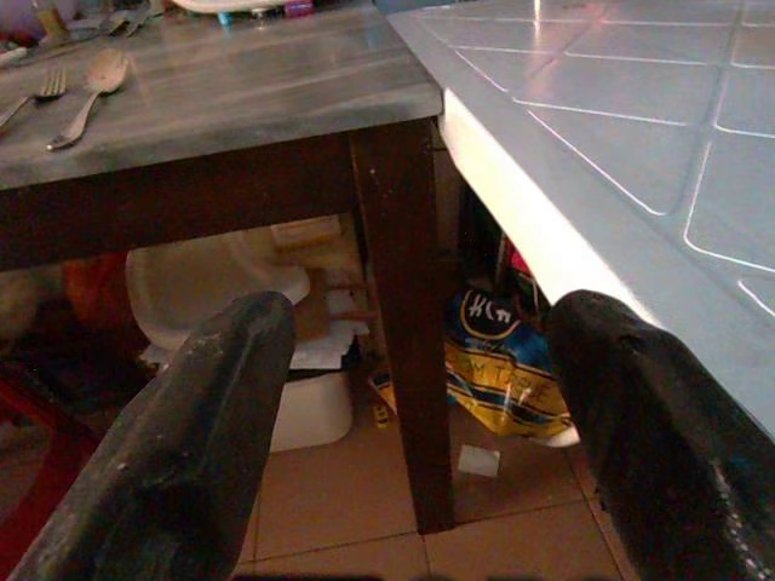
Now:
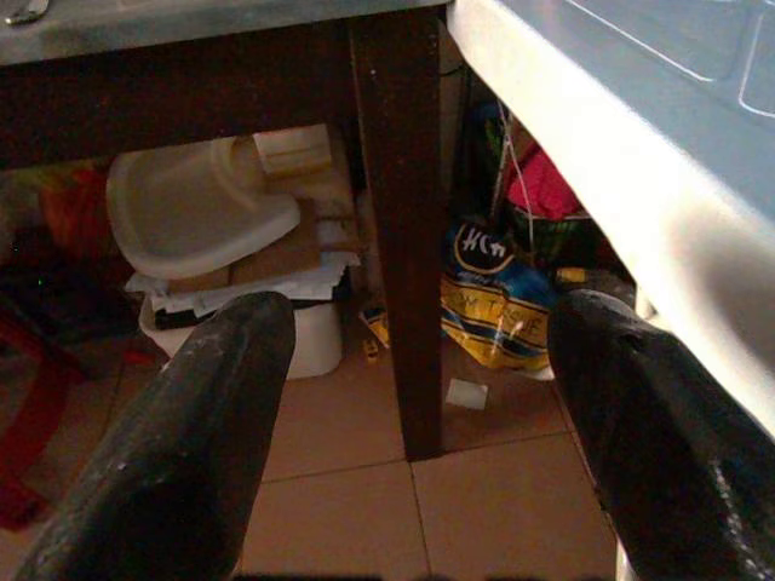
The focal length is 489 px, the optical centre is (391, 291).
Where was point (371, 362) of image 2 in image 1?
[381, 428]
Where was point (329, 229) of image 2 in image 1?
[339, 298]
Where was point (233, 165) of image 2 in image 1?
[247, 239]
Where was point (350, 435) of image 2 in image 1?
[361, 505]
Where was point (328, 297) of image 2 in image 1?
[337, 365]
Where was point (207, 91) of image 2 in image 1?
[221, 194]
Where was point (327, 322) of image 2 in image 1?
[337, 390]
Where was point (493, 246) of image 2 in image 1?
[499, 312]
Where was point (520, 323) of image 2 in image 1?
[528, 389]
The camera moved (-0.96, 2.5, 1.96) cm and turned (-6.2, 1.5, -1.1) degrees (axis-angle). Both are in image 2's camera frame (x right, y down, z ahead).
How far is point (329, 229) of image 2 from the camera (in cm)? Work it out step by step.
In image 1: (339, 298)
Lens distortion: small
Without the rotation = (339, 298) rotated by (6.2, -1.5, 1.1) degrees = (326, 244)
Disparity in y = 244 − 229 = 15 px
Pixels from centre = 244 − 291 = -47 px
Depth = (focal length × move down − pixels from centre × move ahead) / disparity = (489 × 2.5 − (-47) × 1.96) / 15 = (1222.5 − (-92.12)) / 15 = 1314.62 / 15 = 87.6 cm
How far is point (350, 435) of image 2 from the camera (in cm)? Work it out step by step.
In image 1: (361, 505)
Lens distortion: small
Without the rotation = (361, 505) rotated by (6.2, -1.5, 1.1) degrees = (346, 444)
Disparity in y = 444 − 435 = 9 px, too small to triangulate
Estimated depth ≈ 87.2 cm
